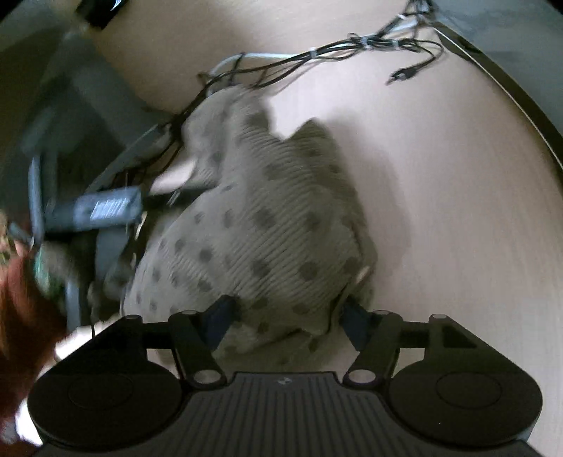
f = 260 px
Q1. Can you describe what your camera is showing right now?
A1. A crumpled grey cloth with darker dots is sitting on a pale, smooth surface, with black gripper fingers in the foreground. Dark cables run along the surface behind it, and there are dark panels near the upper corners. On the left, a blurry black device and something reddish-brown are partly in view.

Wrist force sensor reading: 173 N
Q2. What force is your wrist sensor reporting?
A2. 173 N

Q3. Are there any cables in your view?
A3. Yes, there are.

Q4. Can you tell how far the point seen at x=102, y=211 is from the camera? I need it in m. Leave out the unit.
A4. 0.149

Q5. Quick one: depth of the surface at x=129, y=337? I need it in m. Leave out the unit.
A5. 0.071

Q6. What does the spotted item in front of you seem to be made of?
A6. It seems to be made of soft fabric.

